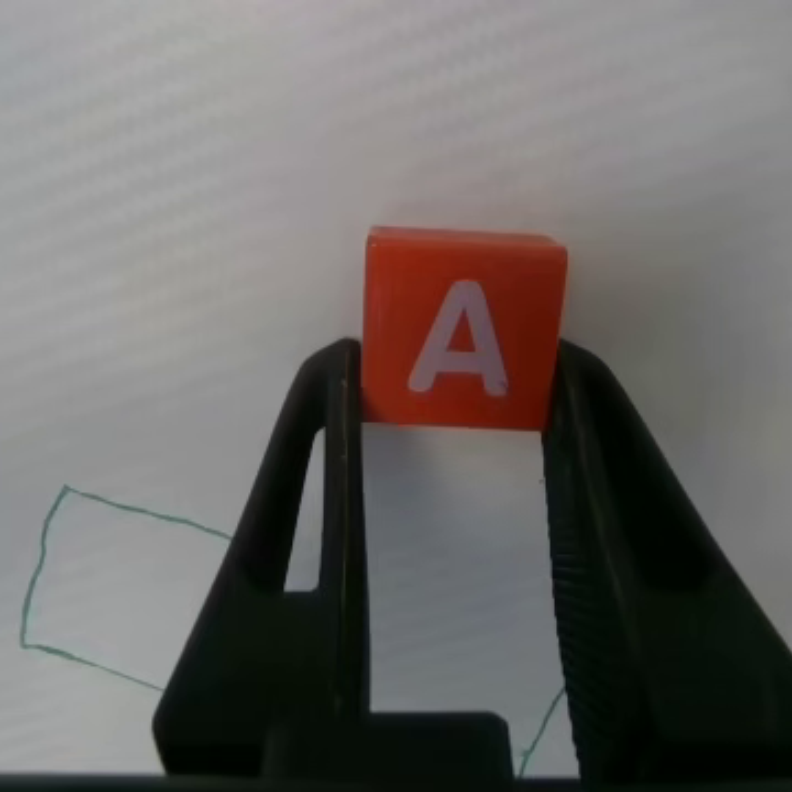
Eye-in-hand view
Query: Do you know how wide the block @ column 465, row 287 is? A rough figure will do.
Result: 0.03m
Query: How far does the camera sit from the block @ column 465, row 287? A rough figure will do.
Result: 0.10m
